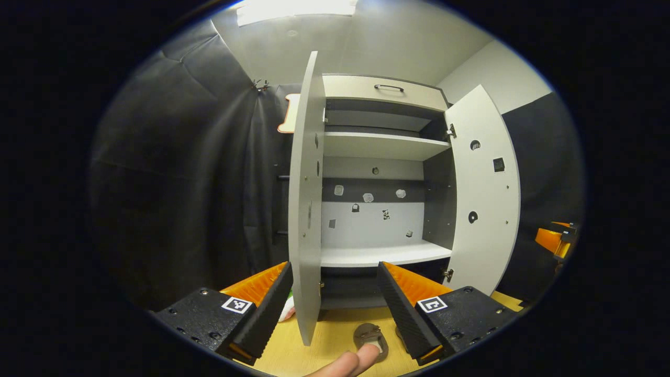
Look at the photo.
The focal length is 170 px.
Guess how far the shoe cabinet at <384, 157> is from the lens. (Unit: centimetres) 76.8 centimetres
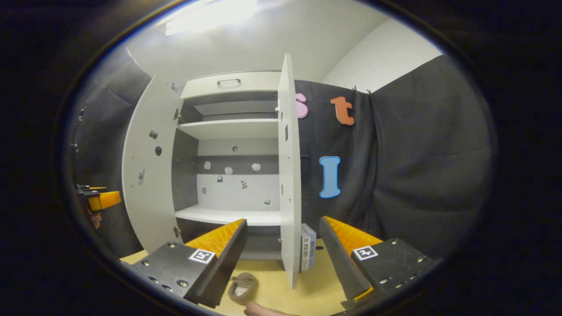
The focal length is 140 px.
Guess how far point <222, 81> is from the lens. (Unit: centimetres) 54.0 centimetres
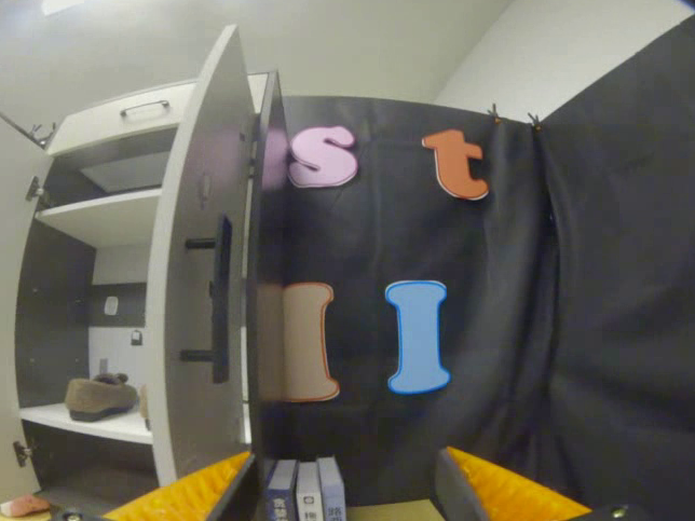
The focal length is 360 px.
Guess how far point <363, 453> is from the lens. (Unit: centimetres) 74.2 centimetres
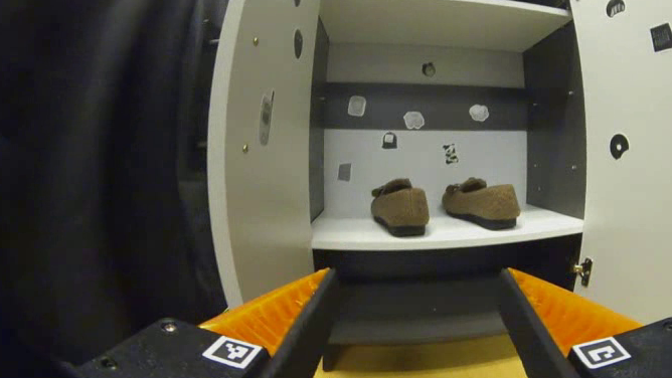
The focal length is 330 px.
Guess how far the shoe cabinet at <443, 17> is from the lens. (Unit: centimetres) 51.7 centimetres
